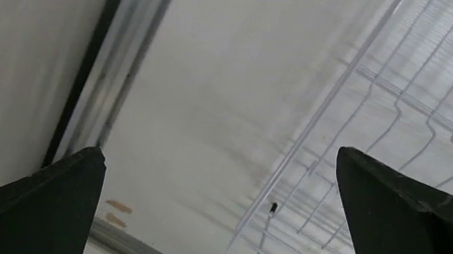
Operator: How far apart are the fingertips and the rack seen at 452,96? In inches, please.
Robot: 12.2
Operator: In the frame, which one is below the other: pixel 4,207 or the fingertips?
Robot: pixel 4,207
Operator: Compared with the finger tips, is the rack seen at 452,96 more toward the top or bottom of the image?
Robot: top
